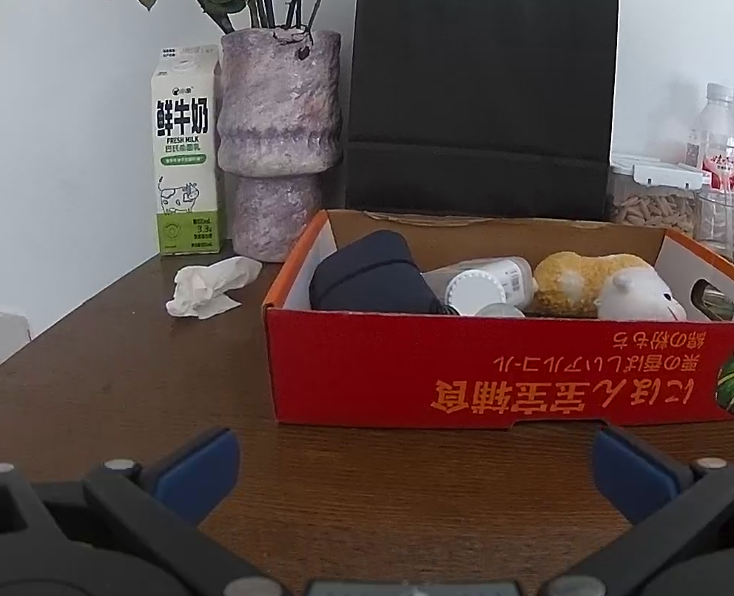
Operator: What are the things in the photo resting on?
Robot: They are on a dark brown wooden table.
Operator: Please give distance of the dark blue pouch at pixel (367, 273) from the crumpled white tissue at pixel (211, 285).
Robot: Roughly 18.5 centimetres
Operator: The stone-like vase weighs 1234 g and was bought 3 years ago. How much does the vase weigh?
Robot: 1234 g
Operator: Tell me the distance from the viewpoint to the dark blue pouch at pixel (367, 273).
Robot: Roughly 33.6 centimetres
Operator: In this picture, how far from the camera is the black paper bag at pixel (482, 89)?
Robot: Roughly 48.8 centimetres
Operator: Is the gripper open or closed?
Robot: It is open.
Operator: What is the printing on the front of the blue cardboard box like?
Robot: The cardboard box is red, not blue, and the printing on its front is yellow-orange and upside down.
